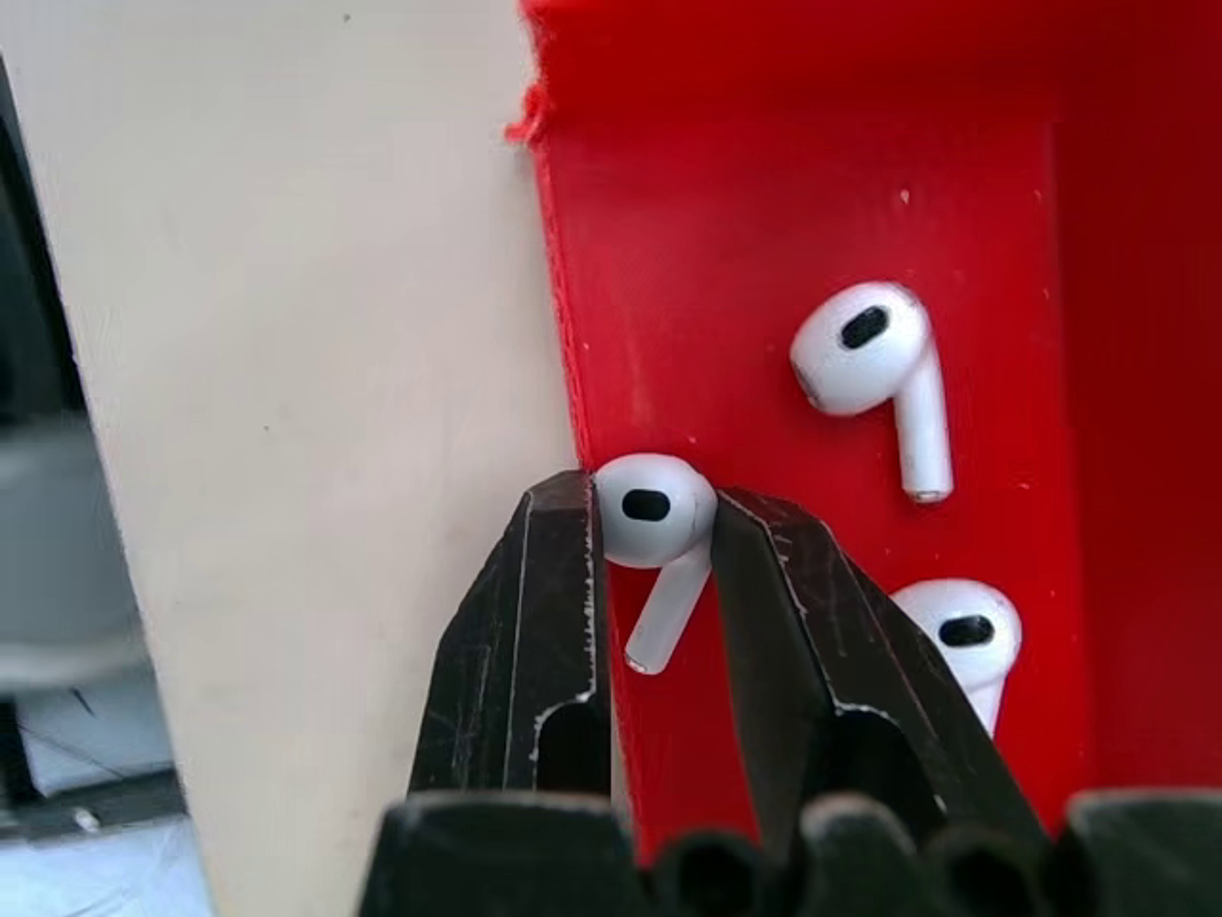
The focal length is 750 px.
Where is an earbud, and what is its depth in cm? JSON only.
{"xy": [863, 352], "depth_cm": 10.0}
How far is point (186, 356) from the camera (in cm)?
11.0
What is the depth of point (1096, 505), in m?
0.111
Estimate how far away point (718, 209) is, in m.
0.105
